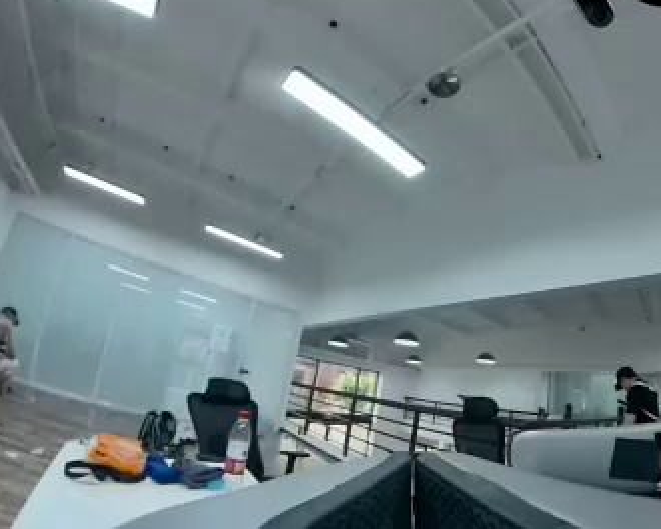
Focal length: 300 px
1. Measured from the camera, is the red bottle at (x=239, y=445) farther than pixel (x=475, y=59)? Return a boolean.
false
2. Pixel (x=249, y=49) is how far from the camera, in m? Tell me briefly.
From where the picture was taken, pixel (x=249, y=49) is about 2.89m away.
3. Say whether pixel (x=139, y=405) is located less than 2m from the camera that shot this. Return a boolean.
false
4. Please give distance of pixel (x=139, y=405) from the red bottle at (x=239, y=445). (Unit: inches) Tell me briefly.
From pixel (x=139, y=405) to the red bottle at (x=239, y=445) it is 192in.
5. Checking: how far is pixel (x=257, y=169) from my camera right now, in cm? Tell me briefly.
The distance between the lens and pixel (x=257, y=169) is 477cm.
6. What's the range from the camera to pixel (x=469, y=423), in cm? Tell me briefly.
Along the camera's viewing axis, pixel (x=469, y=423) is 160cm out.
